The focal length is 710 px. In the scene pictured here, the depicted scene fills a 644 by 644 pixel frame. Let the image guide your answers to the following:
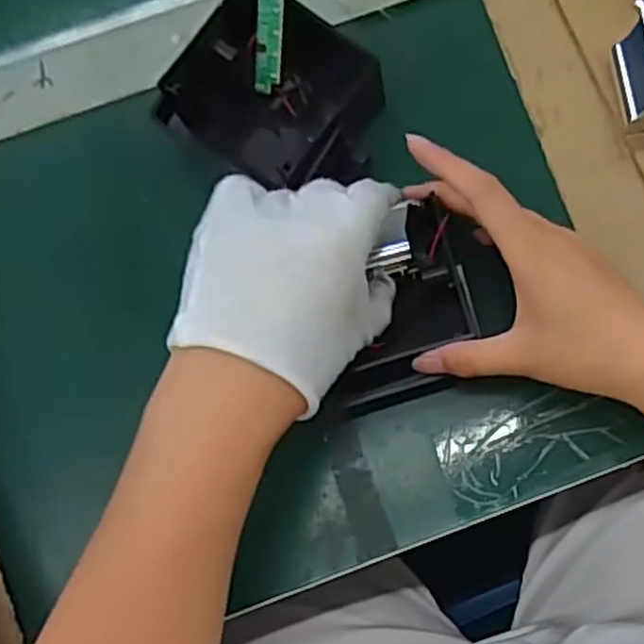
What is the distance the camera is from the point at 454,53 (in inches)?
17.98

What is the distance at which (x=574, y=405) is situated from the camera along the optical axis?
386 mm

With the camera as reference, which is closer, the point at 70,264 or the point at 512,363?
the point at 512,363

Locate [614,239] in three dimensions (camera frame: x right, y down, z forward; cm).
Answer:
(17.0, -4.8, 40.8)

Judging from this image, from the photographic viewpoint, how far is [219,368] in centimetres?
32.2

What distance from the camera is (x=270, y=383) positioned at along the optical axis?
322 mm

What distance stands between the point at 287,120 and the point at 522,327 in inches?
7.73

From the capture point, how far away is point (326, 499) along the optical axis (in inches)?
15.57

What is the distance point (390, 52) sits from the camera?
1.517 ft

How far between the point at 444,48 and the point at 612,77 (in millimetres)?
100

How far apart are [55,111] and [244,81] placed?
0.115 metres

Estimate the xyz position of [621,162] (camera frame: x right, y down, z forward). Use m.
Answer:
(0.174, -0.091, 0.413)

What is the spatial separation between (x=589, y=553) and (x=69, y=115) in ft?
1.531

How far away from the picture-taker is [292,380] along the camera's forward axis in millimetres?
325

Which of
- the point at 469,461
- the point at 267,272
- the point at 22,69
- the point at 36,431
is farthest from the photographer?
the point at 22,69

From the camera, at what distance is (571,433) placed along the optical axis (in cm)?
38.0

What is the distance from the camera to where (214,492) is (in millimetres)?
317

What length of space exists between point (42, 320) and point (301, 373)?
201mm

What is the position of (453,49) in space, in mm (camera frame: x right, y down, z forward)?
(82, -155, 458)

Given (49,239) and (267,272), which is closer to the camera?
(267,272)

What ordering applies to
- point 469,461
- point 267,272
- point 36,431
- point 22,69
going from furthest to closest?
point 22,69
point 36,431
point 469,461
point 267,272

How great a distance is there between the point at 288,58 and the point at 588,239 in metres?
0.191

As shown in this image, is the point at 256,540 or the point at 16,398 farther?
the point at 16,398
